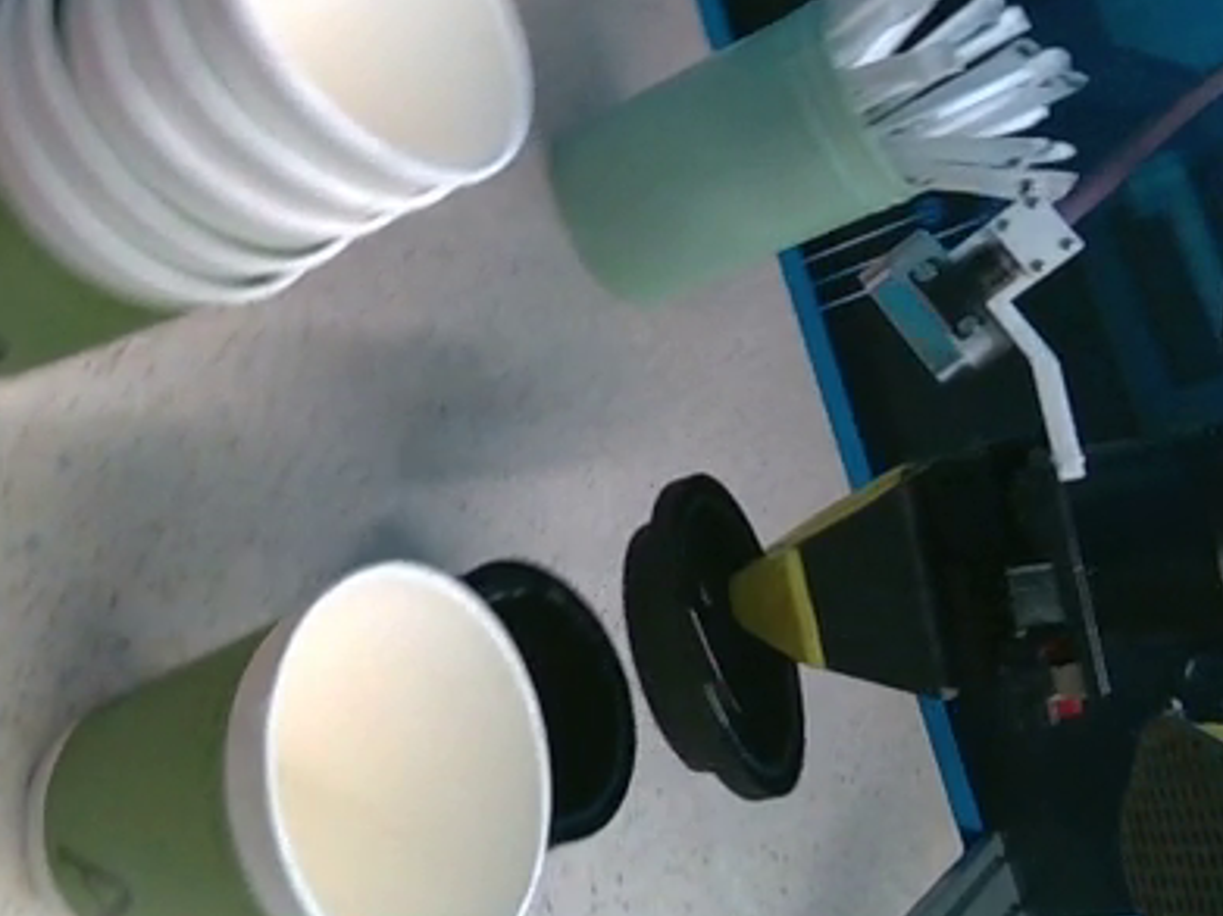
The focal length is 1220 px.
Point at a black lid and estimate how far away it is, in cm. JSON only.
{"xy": [720, 689], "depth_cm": 32.5}
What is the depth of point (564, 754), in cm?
40.4
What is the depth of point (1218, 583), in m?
0.304
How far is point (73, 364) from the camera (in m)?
0.360
